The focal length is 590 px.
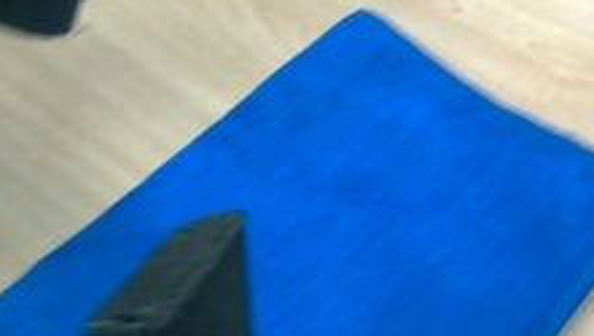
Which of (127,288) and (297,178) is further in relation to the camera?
(297,178)

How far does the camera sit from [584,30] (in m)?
0.25

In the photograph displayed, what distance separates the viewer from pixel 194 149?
0.809 feet

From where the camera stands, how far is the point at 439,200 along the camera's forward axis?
20.7 centimetres

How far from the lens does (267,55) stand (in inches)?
10.87

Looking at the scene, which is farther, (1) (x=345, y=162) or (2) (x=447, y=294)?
(1) (x=345, y=162)

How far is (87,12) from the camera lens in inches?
12.65

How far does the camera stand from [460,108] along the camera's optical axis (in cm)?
23.1

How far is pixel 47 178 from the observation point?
0.25m

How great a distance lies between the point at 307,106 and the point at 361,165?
4.0cm

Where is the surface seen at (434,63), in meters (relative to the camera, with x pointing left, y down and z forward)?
(-0.060, -0.045, 0.249)

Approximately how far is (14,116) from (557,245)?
0.774 ft

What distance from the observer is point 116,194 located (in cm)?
24.1

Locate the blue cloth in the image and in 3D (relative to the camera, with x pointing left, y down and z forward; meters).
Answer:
(361, 278), at (-0.022, 0.037, 0.194)

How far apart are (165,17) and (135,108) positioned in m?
0.06

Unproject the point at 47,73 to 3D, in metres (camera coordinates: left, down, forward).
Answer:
(0.114, -0.043, 0.296)

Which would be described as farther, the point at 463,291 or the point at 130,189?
the point at 130,189
